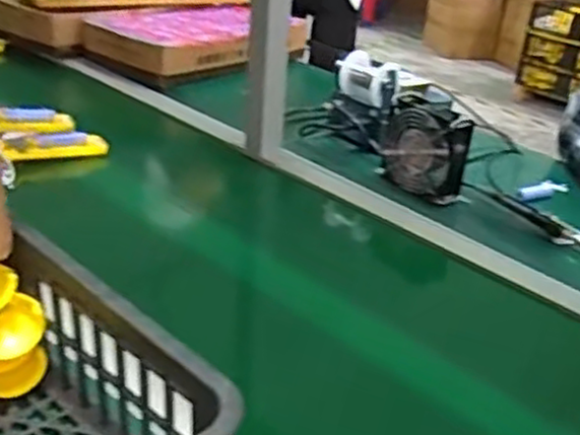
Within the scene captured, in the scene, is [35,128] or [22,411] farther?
[35,128]

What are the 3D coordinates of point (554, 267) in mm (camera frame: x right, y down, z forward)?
(328, 61, 874)

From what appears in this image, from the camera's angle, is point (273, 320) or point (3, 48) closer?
point (273, 320)

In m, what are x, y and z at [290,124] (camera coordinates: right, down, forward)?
(0.002, -0.144, 1.147)

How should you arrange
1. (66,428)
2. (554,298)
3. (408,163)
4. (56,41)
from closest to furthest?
(66,428), (554,298), (408,163), (56,41)

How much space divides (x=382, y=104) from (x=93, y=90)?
701 mm

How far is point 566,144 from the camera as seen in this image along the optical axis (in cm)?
110.9

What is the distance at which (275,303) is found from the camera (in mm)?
1129

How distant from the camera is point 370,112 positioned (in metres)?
1.089

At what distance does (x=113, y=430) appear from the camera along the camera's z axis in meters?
0.555

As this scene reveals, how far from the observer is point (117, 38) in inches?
52.73

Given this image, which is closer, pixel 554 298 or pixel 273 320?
pixel 554 298

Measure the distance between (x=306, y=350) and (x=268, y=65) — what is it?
422mm

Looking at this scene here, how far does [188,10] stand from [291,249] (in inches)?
25.66

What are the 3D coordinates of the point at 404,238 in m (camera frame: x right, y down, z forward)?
(0.164, 0.030, 1.022)

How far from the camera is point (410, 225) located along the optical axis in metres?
0.995

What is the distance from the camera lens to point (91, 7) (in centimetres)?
143.2

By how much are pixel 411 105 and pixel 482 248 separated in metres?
0.214

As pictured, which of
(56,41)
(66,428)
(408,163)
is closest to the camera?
(66,428)

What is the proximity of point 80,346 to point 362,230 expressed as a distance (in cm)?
67.9

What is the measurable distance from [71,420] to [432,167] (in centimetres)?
57.7

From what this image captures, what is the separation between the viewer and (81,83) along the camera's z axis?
4.943 ft

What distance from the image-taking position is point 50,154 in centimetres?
101.0
